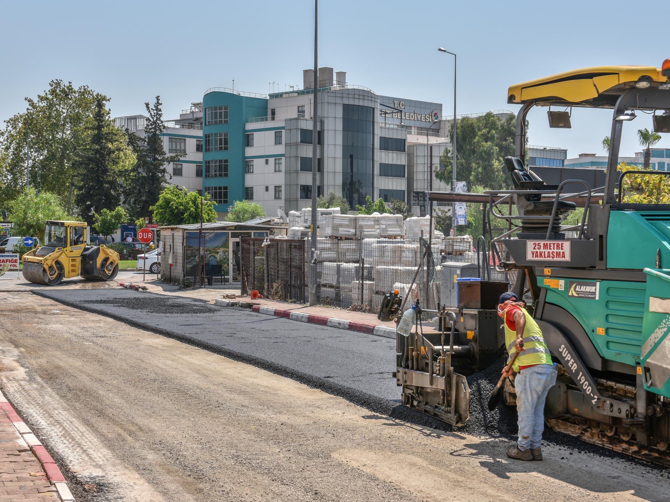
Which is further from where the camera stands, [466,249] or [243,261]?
[243,261]

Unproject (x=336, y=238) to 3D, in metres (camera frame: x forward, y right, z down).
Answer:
(24.50, 0.04, -0.41)

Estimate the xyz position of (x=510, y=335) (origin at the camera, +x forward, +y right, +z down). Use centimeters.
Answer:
(737, 174, 84)

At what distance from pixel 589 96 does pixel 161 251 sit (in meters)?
30.7

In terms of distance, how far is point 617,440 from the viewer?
23.5ft

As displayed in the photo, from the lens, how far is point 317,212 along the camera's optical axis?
82.7 ft

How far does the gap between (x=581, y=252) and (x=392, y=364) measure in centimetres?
602

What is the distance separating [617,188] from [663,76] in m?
1.14

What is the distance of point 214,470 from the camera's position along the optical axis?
6771mm

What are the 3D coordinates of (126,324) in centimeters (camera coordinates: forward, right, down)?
(1900, -530, 186)

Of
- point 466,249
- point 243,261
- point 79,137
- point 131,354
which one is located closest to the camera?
point 131,354

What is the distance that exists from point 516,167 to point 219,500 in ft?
14.0

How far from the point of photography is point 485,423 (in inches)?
327

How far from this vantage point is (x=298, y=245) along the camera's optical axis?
24.8m

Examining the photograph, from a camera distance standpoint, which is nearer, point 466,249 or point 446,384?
point 446,384

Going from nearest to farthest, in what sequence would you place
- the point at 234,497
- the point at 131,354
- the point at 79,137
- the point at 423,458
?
the point at 234,497
the point at 423,458
the point at 131,354
the point at 79,137

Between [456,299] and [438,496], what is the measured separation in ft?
17.8

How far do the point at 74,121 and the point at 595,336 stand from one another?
73029mm

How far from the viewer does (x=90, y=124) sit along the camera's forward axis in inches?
2691

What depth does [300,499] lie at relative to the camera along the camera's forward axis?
5.98 m

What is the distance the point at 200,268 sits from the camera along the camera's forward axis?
31.8 meters

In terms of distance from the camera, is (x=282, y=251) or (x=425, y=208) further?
(x=425, y=208)

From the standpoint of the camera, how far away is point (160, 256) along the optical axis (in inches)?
1419
